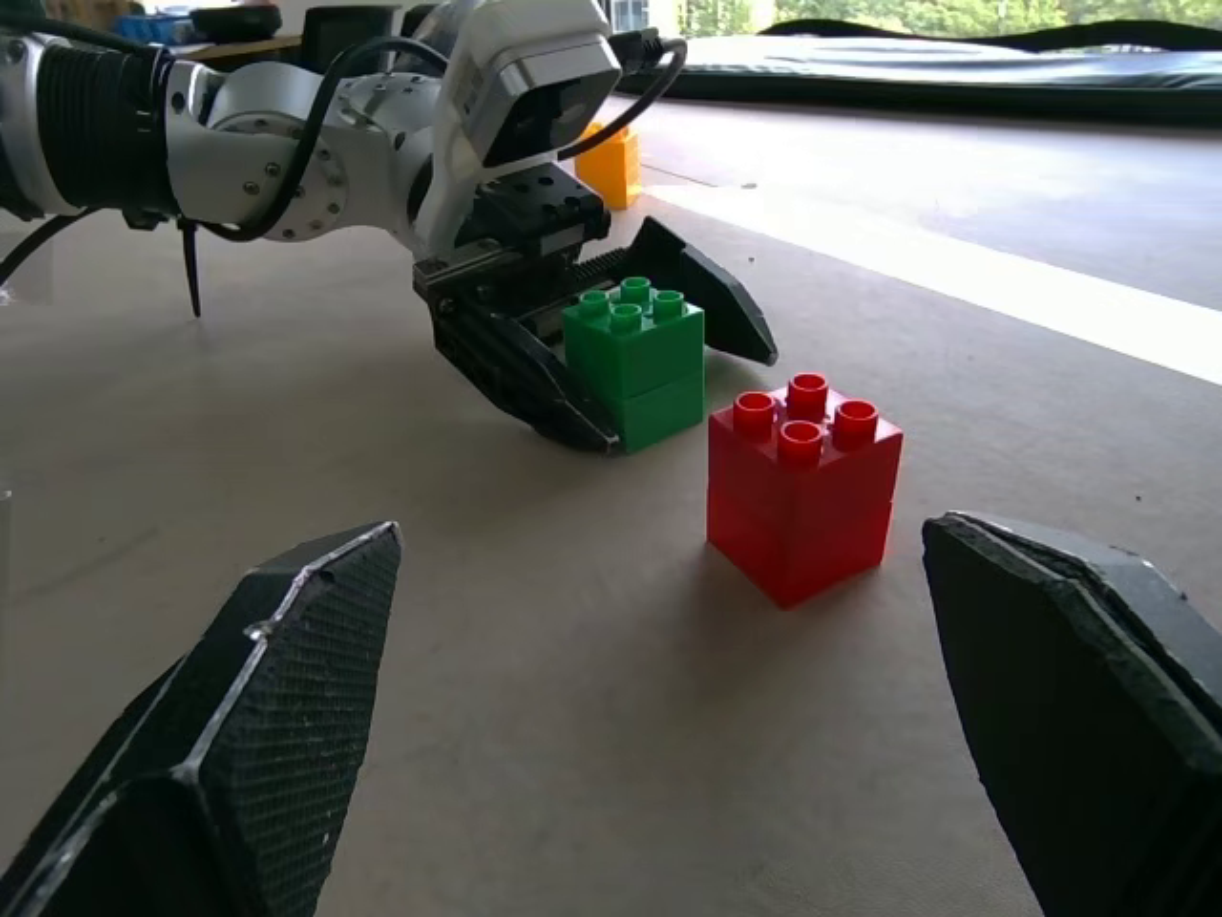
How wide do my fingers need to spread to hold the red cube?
4.2 cm.
